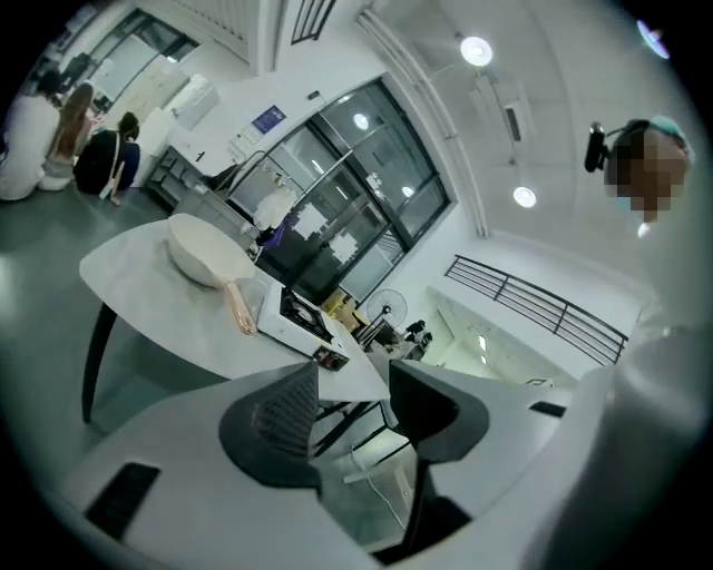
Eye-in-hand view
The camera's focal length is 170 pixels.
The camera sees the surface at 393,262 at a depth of 4.2m.
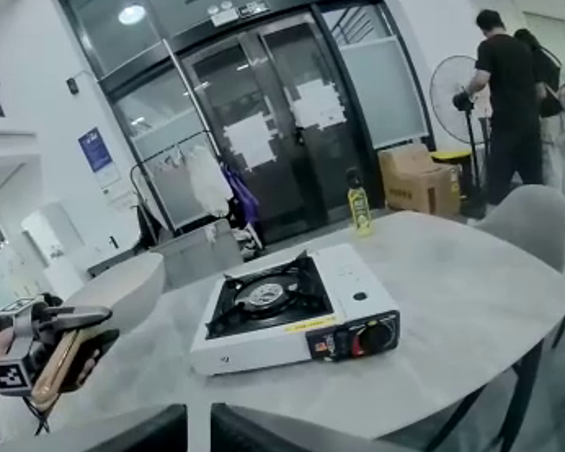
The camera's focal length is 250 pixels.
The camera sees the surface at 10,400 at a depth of 0.7m.
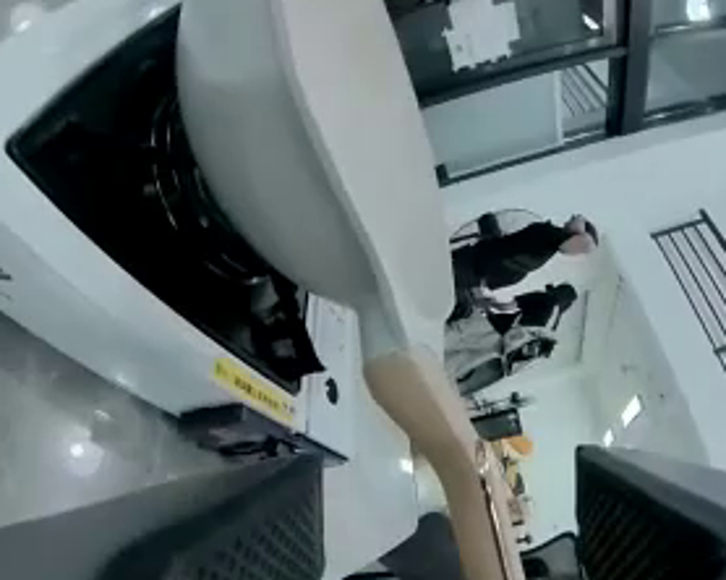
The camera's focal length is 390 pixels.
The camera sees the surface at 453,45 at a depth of 2.5m.
